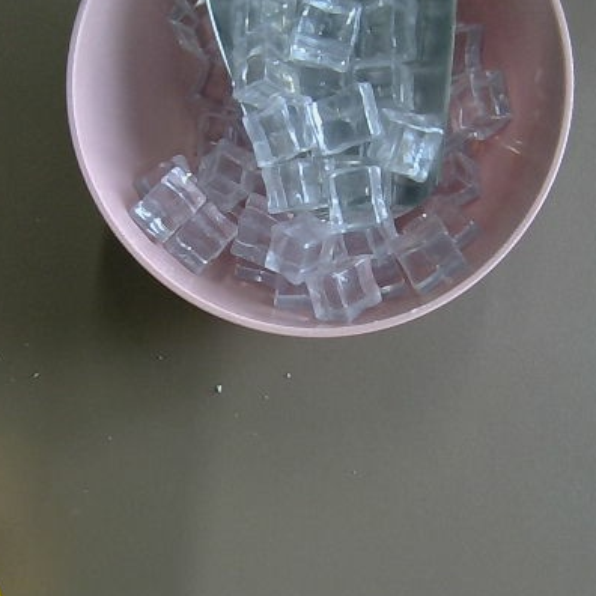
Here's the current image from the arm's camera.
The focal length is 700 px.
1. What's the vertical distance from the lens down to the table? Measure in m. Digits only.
0.370
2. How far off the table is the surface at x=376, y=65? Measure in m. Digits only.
0.086
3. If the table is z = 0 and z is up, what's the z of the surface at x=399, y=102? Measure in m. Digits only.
0.085
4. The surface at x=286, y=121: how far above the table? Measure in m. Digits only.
0.088
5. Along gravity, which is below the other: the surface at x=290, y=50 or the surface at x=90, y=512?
surface at x=90, y=512
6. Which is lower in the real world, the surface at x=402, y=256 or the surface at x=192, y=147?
surface at x=192, y=147
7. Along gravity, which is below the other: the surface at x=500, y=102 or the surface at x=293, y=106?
surface at x=500, y=102
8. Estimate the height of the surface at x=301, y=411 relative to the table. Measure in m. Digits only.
0.000
